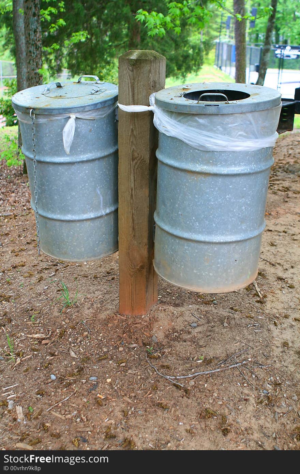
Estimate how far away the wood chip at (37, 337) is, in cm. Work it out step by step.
Edge pixels: (26, 336), (46, 337)
Real span ≈ 14.0 cm
Apparent span = √((46 - 26)² + (337 - 336)²) = 20 px
Focal length ≈ 440 px
Distance from the camera = focal length × real span / apparent span = 440 × 14.0 / 20 = 308.0 cm
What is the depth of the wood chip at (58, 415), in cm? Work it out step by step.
Edge pixels: (50, 411), (65, 418)
Real span ≈ 9.0 cm
Apparent span = √((65 - 50)² + (418 - 411)²) = 17 px
Distance from the camera = focal length × real span / apparent span = 440 × 9.0 / 17 = 232.9 cm
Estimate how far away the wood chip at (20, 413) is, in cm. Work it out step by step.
Edge pixels: (18, 405), (21, 423)
Real span ≈ 10.1 cm
Apparent span = √((21 - 18)² + (423 - 405)²) = 18 px
Distance from the camera = focal length × real span / apparent span = 440 × 10.1 / 18 = 246.9 cm
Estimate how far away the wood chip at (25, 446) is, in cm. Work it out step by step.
Edge pixels: (15, 445), (33, 447)
Real span ≈ 9.3 cm
Apparent span = √((33 - 15)² + (447 - 445)²) = 18 px
Distance from the camera = focal length × real span / apparent span = 440 × 9.3 / 18 = 227.3 cm
